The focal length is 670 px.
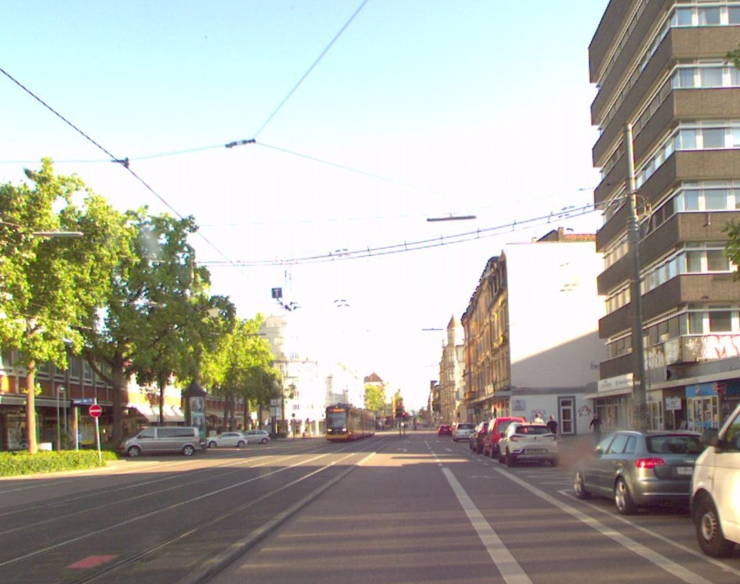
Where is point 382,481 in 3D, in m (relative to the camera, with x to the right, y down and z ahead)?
(0.36, 5.07, 17.59)

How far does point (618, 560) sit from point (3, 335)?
112ft

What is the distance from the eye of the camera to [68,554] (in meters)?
7.62

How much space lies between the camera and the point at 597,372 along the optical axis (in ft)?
173

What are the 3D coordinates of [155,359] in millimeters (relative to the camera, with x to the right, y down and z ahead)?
(-14747, 4829, 47230)

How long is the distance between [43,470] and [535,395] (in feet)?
118

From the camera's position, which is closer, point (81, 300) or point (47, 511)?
point (47, 511)

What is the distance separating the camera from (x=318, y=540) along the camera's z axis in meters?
8.39

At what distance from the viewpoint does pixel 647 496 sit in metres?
9.87

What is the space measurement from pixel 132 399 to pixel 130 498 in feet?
163

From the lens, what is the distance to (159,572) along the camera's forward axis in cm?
633

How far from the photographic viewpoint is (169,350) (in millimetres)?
47229

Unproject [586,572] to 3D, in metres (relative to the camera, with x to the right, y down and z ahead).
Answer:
(2.22, 2.81, 6.31)

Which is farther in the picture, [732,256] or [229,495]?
[229,495]

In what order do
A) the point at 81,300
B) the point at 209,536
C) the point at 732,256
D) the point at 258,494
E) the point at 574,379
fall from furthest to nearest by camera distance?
the point at 574,379, the point at 81,300, the point at 258,494, the point at 732,256, the point at 209,536

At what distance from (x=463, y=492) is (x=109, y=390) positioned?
4828 cm

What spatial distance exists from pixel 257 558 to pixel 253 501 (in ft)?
18.5

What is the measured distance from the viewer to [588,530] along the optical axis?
29.3 feet

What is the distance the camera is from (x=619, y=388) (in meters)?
39.5

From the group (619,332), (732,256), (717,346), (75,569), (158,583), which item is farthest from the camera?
(619,332)

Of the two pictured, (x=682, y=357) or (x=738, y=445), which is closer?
(x=738, y=445)

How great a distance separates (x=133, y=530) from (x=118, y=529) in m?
0.35

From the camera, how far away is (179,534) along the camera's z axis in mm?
9104
